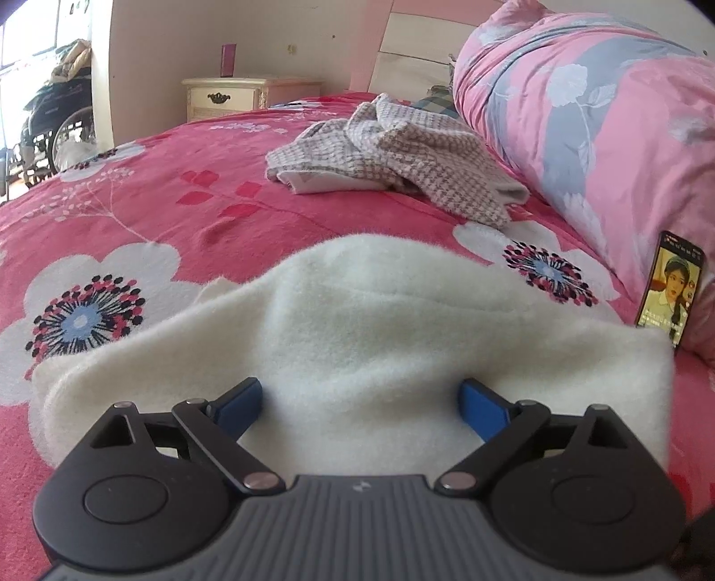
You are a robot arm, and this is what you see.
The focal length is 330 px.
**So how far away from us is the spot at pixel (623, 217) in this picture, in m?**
Looks like 0.324 m.

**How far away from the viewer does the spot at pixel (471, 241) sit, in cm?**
Around 39.4 cm.

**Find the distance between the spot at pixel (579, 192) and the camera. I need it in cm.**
About 40.4 cm.

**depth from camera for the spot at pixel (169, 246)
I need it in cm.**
Maybe 29.9 cm.

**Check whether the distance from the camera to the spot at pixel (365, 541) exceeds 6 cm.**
No.

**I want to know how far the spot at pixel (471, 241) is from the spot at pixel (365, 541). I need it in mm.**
Straight line: 394 mm.

